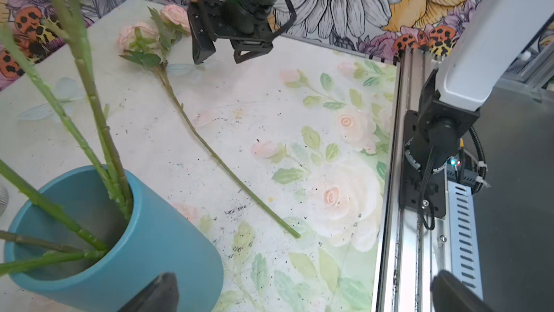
[request] What advance is still needed to bring the fingertips level with the blue vase at (161, 244), in cm? Tell me briefly.
[reply] About 6.9 cm, forward only.
[request] How far must the end effector move forward until its tips are level with the stem at (52, 208), in cm? Answer in a sentence.
[reply] The stem at (52, 208) is 6.5 cm ahead.
[request] does the gripper need to shift left to line up with the stem at (52, 208)
[reply] yes
[request] What's the left-right separation from the fingertips to the blue vase at (161, 244), in cm? Tell me briefly.
[reply] Should be 10.1 cm to the left.
